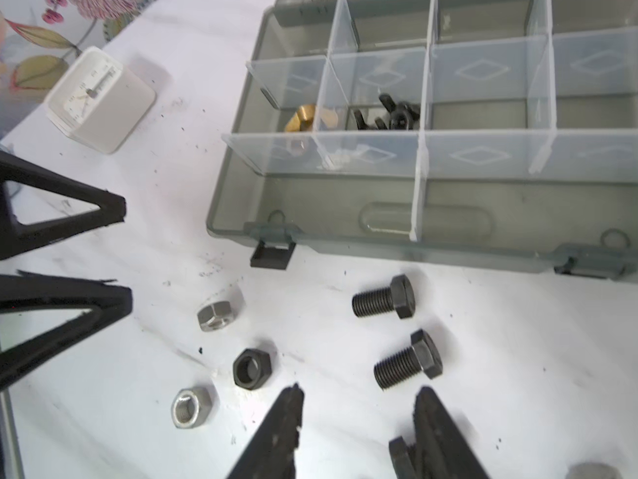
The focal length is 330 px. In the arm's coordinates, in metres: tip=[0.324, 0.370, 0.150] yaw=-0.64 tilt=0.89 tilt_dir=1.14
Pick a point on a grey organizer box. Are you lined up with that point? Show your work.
Grey organizer box: at (553, 164)
Where the gripper would land if lowered straight down: (398, 383)
Gap right in the image ~ 0.107 m
Gap up in the image ~ 0.119 m
Image right, in the arm's axes = (cos(yaw), sin(yaw)) = (cos(-0.64), sin(-0.64)) = (0.802, -0.597)
Image up, in the arm's axes = (-sin(yaw), cos(yaw)) = (0.597, 0.802)
Move = gap right * image right + gap up * image up = 0.107 * (0.802, -0.597) + 0.119 * (0.597, 0.802) = (0.157, 0.032) m
Goal = tip + move = (0.324, 0.370) + (0.157, 0.032) = (0.481, 0.402) m
Distance to move = sqrt(0.157**2 + 0.032**2) = 0.160 m
Lined up (within 0.02 m)? 0.160 >= 0.02, so no
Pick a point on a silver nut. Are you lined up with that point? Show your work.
Silver nut: at (190, 408)
Where the gripper would land if lowered straight down: (398, 383)
Gap right in the image ~ -0.153 m
Gap up in the image ~ -0.017 m
Image right, in the arm's axes = (cos(yaw), sin(yaw)) = (cos(-0.64), sin(-0.64)) = (0.802, -0.597)
Image up, in the arm's axes = (-sin(yaw), cos(yaw)) = (0.597, 0.802)
Move = gap right * image right + gap up * image up = -0.153 * (0.802, -0.597) + (-0.017) * (0.597, 0.802) = (-0.133, 0.078) m
Goal = tip + move = (0.324, 0.370) + (-0.133, 0.078) = (0.191, 0.448) m
Distance to move = sqrt((-0.133)**2 + 0.078**2) = 0.154 m
Lined up (within 0.02 m)? 0.154 >= 0.02, so no
